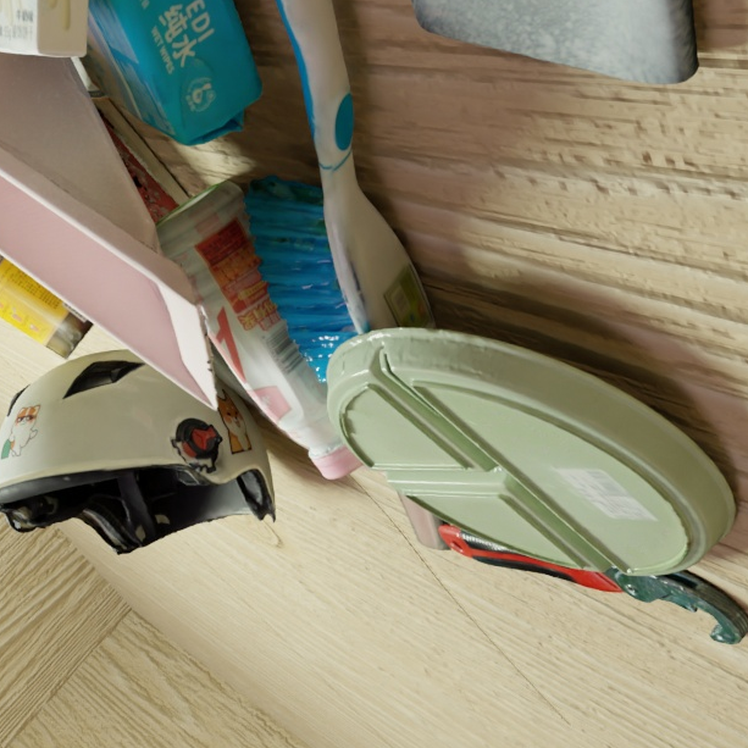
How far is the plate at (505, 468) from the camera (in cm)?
61.1
